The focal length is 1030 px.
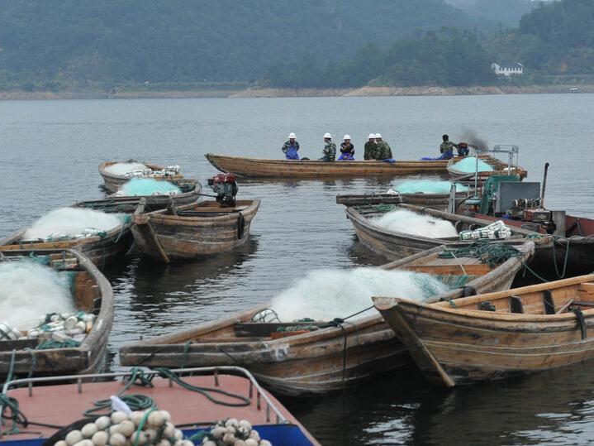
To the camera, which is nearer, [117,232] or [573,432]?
[573,432]

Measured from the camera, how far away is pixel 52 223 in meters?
21.6

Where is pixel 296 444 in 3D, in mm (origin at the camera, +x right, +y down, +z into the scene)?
(-7, 1920, 8961)

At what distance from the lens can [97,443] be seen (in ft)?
24.9

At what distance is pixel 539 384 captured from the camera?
14.0 metres

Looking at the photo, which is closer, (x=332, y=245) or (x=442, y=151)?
(x=332, y=245)

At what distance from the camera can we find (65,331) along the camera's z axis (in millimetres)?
12957

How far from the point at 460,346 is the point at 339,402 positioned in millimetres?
1691

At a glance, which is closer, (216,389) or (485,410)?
(216,389)

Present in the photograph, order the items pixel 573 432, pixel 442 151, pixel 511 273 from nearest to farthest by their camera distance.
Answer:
pixel 573 432
pixel 511 273
pixel 442 151

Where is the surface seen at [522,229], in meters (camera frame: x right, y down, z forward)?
(4.52, 0.13, 20.77)

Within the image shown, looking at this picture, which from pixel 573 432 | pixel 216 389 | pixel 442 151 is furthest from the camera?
pixel 442 151

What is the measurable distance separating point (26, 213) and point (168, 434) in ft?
93.6

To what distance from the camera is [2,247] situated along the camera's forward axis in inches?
745

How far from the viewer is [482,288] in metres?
15.4

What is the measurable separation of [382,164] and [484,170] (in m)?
7.24

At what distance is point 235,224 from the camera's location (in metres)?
24.4

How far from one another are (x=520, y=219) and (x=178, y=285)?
294 inches

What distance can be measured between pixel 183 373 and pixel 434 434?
3174mm

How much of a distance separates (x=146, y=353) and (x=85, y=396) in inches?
50.0

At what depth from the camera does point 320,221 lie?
31.4 metres

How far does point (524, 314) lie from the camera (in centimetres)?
1386

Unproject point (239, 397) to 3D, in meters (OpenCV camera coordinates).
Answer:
(-0.56, 1.70, 10.08)
